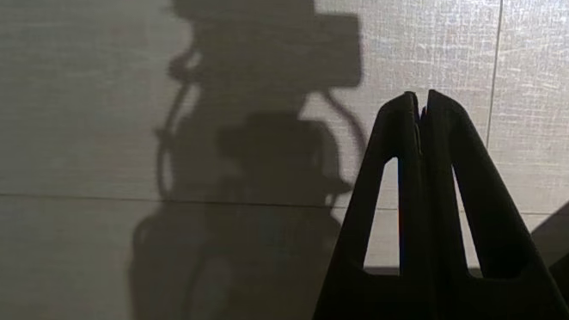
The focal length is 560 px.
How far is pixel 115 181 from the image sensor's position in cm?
53.3

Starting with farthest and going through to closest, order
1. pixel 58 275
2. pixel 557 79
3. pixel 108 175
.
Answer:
1. pixel 58 275
2. pixel 108 175
3. pixel 557 79

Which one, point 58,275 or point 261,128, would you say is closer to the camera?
point 261,128

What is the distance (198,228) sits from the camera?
21.13 inches

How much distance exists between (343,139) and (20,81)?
0.28 metres

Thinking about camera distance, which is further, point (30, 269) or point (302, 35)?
point (30, 269)

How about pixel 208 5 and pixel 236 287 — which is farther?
pixel 236 287

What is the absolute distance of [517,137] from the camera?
455 millimetres

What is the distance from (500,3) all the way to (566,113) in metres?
0.11

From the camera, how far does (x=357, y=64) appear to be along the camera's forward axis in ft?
1.50

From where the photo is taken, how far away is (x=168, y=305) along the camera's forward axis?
57.4cm

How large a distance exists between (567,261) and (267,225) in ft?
0.91

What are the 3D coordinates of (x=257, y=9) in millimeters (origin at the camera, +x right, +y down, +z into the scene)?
(-20, -122, 454)

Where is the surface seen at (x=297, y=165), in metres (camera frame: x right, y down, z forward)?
(0.014, 0.004, 0.497)

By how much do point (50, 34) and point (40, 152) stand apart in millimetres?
108

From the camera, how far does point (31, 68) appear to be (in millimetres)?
507

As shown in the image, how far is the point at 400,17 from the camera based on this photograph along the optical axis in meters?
0.44

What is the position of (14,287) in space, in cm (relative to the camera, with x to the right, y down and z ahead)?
(-25.9, 12.3, 59.8)

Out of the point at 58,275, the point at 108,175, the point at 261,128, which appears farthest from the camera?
the point at 58,275

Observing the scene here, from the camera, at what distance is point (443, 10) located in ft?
1.41

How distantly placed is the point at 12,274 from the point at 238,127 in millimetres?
279

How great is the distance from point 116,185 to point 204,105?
11.5cm

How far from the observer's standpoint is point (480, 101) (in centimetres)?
45.0
